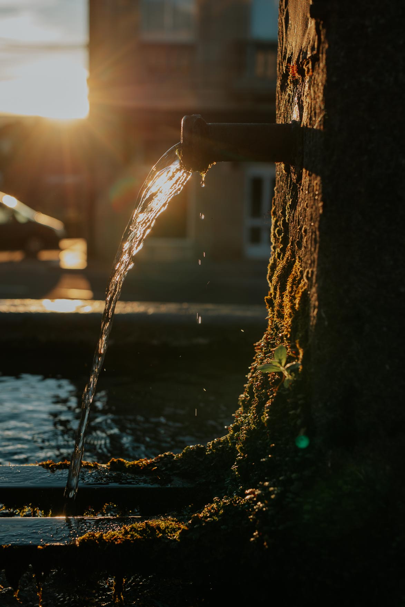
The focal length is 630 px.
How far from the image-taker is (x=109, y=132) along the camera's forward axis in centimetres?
1669

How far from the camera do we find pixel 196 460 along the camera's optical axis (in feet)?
6.59

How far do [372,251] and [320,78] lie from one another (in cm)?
43

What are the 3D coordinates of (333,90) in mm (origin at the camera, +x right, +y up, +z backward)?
(294, 478, -1423)

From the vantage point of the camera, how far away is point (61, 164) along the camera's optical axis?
35875 millimetres

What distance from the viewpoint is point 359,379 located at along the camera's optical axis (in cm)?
143

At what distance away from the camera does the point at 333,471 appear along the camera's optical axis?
57.4 inches

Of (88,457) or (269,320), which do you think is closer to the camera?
(269,320)

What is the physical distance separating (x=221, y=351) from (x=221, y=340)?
0.24 feet

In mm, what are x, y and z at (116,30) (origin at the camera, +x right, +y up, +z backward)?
(-2131, 6742, -15625)

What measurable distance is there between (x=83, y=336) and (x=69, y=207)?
97.7ft

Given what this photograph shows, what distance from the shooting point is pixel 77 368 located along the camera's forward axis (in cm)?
403

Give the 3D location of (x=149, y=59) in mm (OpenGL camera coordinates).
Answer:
(-1322, 6119, -15844)

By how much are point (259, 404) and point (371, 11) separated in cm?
104

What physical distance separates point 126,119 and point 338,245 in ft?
52.2

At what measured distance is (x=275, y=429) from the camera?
164 cm

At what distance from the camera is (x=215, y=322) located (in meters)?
4.15

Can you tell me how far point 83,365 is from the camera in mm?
4074

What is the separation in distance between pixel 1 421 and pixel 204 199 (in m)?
13.4

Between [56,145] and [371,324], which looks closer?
[371,324]

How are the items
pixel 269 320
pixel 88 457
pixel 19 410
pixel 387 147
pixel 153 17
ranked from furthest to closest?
pixel 153 17 > pixel 19 410 > pixel 88 457 > pixel 269 320 > pixel 387 147

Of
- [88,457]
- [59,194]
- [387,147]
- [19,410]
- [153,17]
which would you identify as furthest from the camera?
[59,194]

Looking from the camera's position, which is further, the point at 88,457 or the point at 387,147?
the point at 88,457
